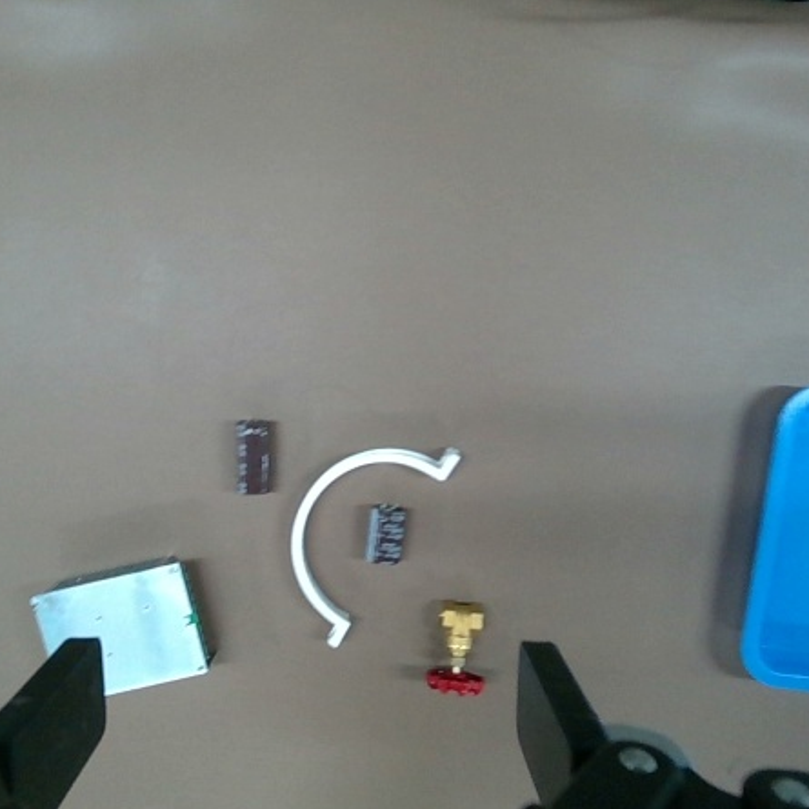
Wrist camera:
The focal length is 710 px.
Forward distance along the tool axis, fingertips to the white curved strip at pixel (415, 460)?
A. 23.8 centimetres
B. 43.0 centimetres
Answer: B
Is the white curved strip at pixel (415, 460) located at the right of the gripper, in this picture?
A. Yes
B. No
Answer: A
